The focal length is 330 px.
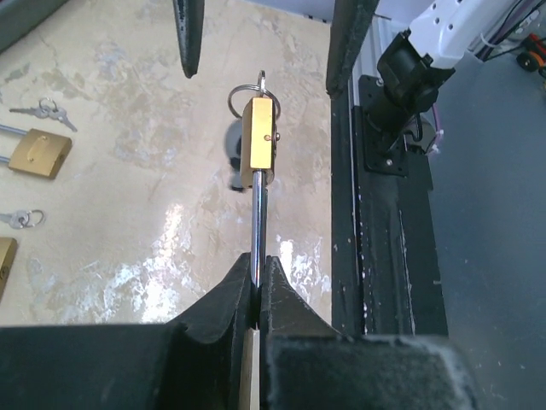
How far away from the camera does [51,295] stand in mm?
336

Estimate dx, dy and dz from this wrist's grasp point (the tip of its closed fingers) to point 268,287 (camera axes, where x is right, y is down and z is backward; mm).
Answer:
(5, 0, 46)

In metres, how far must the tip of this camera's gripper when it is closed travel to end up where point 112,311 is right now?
0.27

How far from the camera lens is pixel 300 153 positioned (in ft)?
1.61

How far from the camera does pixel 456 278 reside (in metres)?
0.45

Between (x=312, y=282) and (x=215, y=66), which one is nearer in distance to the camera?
(x=312, y=282)

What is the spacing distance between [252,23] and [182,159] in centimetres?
31.8

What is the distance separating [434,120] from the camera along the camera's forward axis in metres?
0.58

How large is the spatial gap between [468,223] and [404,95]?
217 millimetres

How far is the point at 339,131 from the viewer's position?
532 mm

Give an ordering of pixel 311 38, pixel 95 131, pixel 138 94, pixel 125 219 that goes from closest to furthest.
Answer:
pixel 125 219 < pixel 95 131 < pixel 138 94 < pixel 311 38

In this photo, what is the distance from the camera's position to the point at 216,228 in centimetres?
40.9

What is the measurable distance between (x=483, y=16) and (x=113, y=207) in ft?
1.54

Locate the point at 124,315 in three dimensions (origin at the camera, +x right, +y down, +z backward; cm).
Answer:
(-16.1, 11.2, -34.3)

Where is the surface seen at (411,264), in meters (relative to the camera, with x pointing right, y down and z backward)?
(0.178, 0.075, -0.442)

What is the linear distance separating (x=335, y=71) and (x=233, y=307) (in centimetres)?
10.1

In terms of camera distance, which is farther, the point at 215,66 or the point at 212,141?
the point at 215,66

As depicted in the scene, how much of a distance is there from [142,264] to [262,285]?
0.995 ft

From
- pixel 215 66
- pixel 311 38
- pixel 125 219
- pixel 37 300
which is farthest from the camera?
pixel 311 38

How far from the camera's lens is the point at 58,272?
0.35 meters

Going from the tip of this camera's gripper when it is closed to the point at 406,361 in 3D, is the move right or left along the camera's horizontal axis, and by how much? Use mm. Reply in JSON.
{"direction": "right", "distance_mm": 21}

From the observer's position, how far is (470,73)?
0.67 meters

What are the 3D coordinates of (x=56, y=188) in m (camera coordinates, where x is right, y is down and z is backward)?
(-0.259, -0.023, -0.384)

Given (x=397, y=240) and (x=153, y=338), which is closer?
(x=153, y=338)

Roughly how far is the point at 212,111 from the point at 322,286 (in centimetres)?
29.1

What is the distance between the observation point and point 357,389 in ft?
0.10

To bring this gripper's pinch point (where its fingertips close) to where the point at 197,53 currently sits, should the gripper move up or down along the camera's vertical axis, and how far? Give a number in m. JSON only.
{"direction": "up", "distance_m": 0.087}
